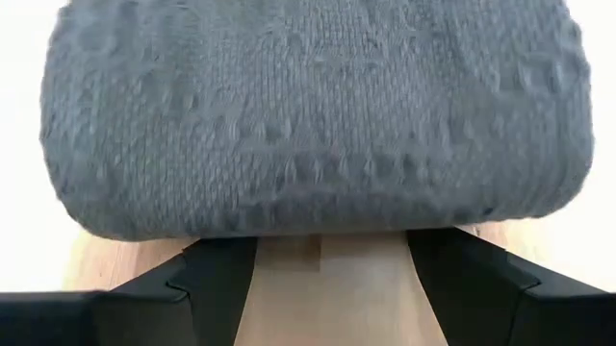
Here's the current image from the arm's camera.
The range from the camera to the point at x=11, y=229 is 4.5 in.
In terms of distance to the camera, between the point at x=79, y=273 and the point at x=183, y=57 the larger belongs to the point at x=79, y=273.
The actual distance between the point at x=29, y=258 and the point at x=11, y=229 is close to 0.6 in.
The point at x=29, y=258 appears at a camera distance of 4.4 in.
